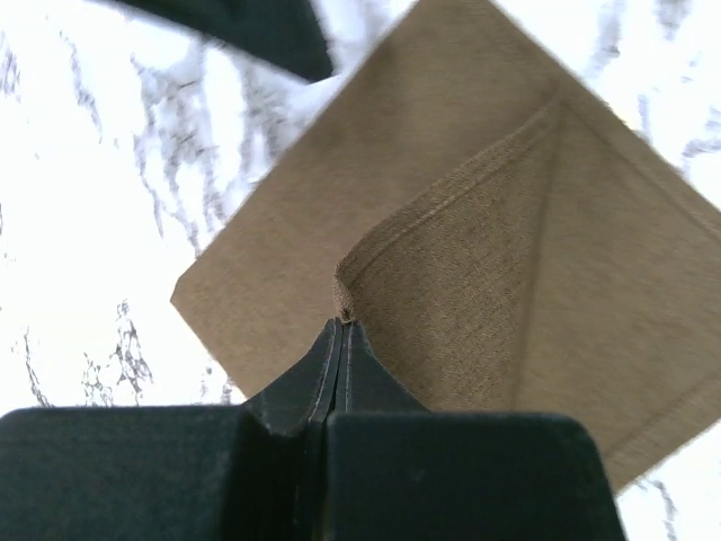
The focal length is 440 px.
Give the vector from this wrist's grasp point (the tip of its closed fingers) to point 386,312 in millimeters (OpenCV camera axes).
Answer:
(16, -4, 28)

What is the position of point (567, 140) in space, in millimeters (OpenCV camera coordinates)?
(96, -64, 207)

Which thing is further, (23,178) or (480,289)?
(23,178)

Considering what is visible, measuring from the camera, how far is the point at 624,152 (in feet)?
0.657

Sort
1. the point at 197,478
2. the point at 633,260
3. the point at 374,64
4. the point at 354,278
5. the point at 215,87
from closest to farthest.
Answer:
the point at 197,478, the point at 354,278, the point at 633,260, the point at 374,64, the point at 215,87

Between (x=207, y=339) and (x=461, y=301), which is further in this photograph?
(x=207, y=339)

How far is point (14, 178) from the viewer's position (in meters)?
0.311

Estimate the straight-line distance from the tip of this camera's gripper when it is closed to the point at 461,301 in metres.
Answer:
0.060

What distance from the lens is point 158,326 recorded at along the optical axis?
285 millimetres

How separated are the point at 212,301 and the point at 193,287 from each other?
0.015m

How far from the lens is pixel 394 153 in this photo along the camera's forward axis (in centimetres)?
23.0

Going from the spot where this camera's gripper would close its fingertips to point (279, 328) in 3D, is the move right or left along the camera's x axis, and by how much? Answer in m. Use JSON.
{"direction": "left", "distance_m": 0.042}

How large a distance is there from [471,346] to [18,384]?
1.101ft

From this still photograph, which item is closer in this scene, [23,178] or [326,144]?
[326,144]

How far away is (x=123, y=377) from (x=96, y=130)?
0.165 m

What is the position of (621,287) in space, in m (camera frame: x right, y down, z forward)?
(0.121, 0.006, 0.205)

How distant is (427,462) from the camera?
3.2 centimetres

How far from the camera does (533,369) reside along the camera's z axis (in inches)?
8.62

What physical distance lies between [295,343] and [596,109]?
19.3 cm

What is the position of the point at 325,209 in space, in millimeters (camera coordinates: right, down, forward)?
(-21, -37, 243)

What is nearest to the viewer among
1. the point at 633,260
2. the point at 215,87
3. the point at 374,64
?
the point at 633,260

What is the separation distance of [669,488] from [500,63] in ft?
0.721

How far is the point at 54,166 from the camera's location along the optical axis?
0.983 feet

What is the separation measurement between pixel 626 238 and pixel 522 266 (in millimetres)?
53

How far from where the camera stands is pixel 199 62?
262 mm

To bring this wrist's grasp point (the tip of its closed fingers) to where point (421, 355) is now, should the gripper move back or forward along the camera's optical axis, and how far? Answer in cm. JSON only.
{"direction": "forward", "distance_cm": 3.4}

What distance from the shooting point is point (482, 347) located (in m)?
0.190
